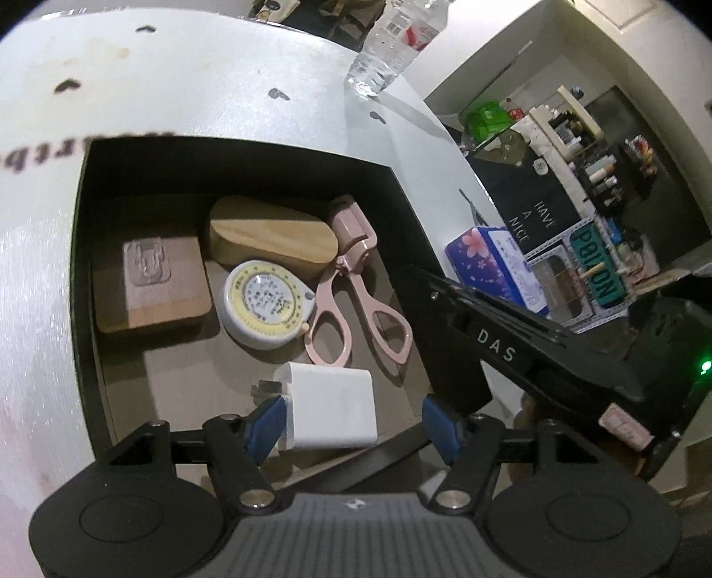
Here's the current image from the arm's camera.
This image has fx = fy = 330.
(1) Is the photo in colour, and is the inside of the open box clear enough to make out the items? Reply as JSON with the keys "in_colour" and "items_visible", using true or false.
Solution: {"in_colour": true, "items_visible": true}
(2) I'd like to know which is nearer the camera: the pink scissor-handled eyelash curler at <356, 289> or the white square plug-in charger block at <329, 407>. Reply in plain English.
Solution: The nearer to the camera, of the pink scissor-handled eyelash curler at <356, 289> and the white square plug-in charger block at <329, 407>, is the white square plug-in charger block.
(3) So how far away from us is the round white-and-yellow tape measure at <265, 305> in this picture? Reply in plain English.
Solution: The round white-and-yellow tape measure at <265, 305> is at a depth of 179 mm.
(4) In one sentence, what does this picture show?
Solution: A robot gripper reaches over a black open box on a table, with small items inside such as wooden blocks, a round tape measure, a white charger and a pink scissor-handled tool.
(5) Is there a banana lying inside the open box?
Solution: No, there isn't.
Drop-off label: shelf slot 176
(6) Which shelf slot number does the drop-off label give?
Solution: The label gives shelf slot 176.
(7) The flat wooden coaster at <154, 285> or the spot at pixel <496, 147>, farther from camera? Reply in plain English.
Solution: In this photo, of the flat wooden coaster at <154, 285> and the spot at pixel <496, 147>, the more distant one is the spot at pixel <496, 147>.
(8) Which has the lower depth value, the black open-topped box at <89, 187> or the rounded pale wooden block at <272, 236>? Reply in plain English.
Solution: The nearer to the camera, of the black open-topped box at <89, 187> and the rounded pale wooden block at <272, 236>, is the black open-topped box.
